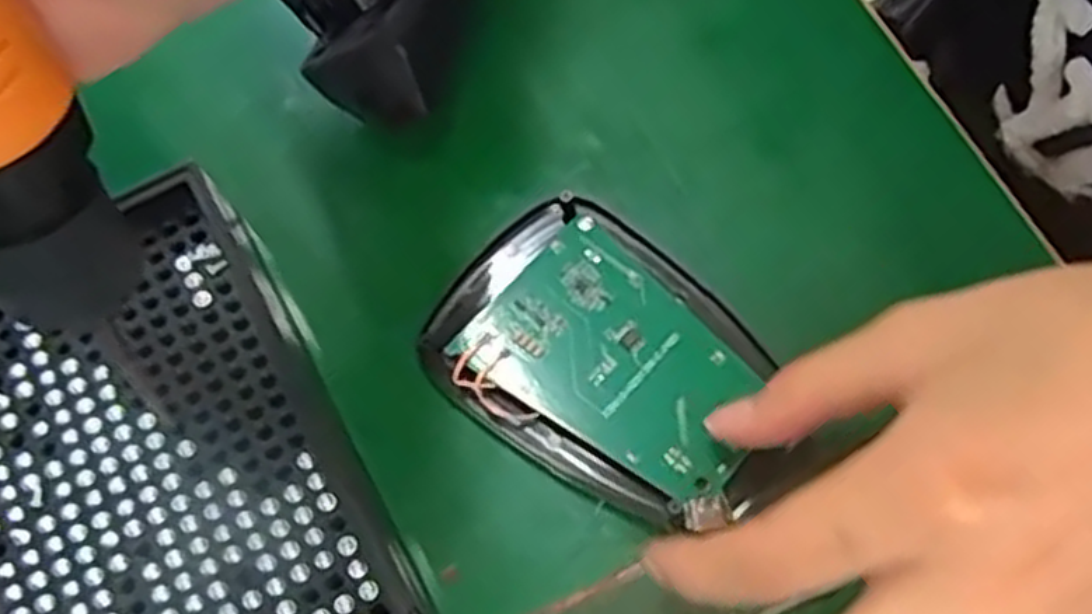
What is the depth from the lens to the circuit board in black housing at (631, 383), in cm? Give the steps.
Opposite edges: (477, 257), (780, 497)
True span across the line of sight ≈ 9.8 cm
Apparent span = √((780 - 477)² + (497 - 257)²) = 387 px
Focal length ≈ 1010 px
Depth = focal length · true span / apparent span = 1010 · 9.8 / 387 = 25.6 cm
